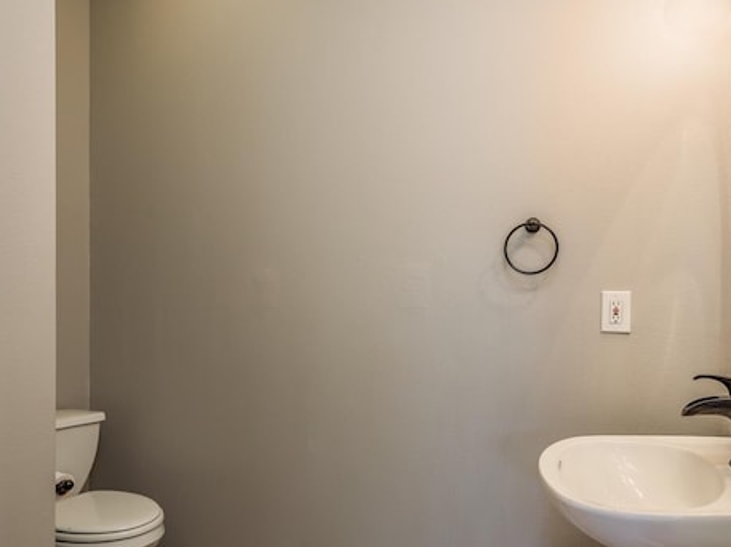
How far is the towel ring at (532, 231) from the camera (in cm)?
160.5
